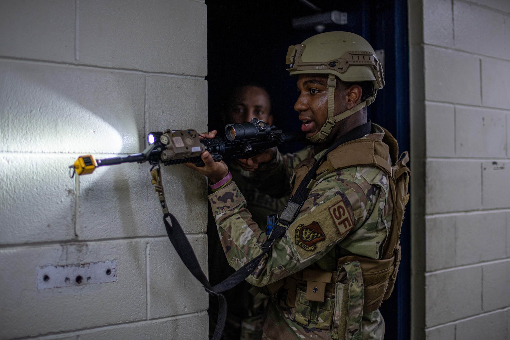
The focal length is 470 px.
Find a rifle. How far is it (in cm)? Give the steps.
Location: (195, 146)
Endpoints: (68, 167), (301, 132)
Size in the image = √((301 − 68)² + (167 − 132)²) = 236 px
Actual size ≈ 60.5 cm
Depth = focal length × actual size / size in the image = 470 × 60.5 / 236 = 120.5 cm
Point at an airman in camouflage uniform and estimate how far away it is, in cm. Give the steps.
Location: (323, 211)
Endpoints: (303, 338), (331, 32)
Size in the image = √((331 − 303)² + (338 − 32)²) = 307 px
Actual size ≈ 84.2 cm
Depth = focal length × actual size / size in the image = 470 × 84.2 / 307 = 128.9 cm
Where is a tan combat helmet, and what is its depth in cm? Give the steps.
Location: (338, 64)
Endpoints: (318, 35), (358, 110)
Size in the image = √((358 − 318)² + (110 − 35)²) = 85 px
Actual size ≈ 25.1 cm
Depth = focal length × actual size / size in the image = 470 × 25.1 / 85 = 138.8 cm
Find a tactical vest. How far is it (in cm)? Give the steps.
Location: (398, 196)
Endpoints: (363, 138), (380, 305)
Size in the image = √((380 − 363)² + (305 − 138)²) = 168 px
Actual size ≈ 47.0 cm
Depth = focal length × actual size / size in the image = 470 × 47.0 / 168 = 131.5 cm
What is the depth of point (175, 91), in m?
1.285
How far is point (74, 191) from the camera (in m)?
1.160
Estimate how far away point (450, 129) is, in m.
1.771
